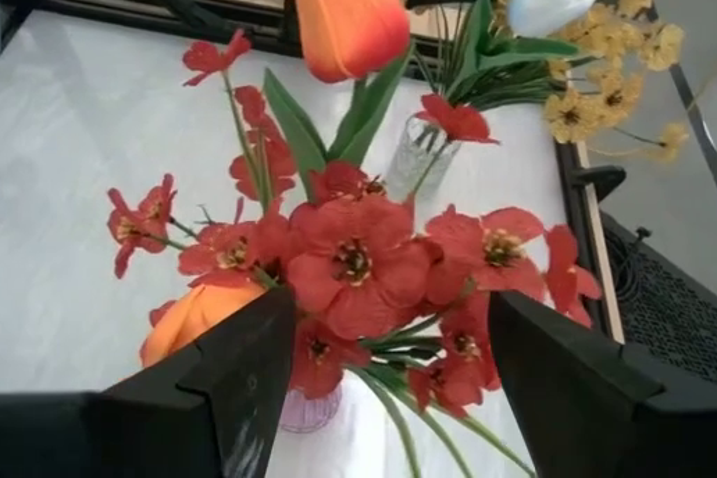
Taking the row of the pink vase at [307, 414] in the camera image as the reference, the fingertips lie above it.
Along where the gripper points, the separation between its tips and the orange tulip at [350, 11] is 2.2 in.
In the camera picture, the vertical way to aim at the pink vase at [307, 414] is down.
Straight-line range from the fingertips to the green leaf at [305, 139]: 3.5 in.
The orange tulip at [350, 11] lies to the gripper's left.
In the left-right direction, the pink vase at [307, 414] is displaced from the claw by 1.9 in to the left.
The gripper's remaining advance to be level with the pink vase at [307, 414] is 8.2 in.
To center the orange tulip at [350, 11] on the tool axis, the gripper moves 0.4 in to the left and 2.8 in up.
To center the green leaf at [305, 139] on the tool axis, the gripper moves 1.2 in to the left and 1.1 in up.
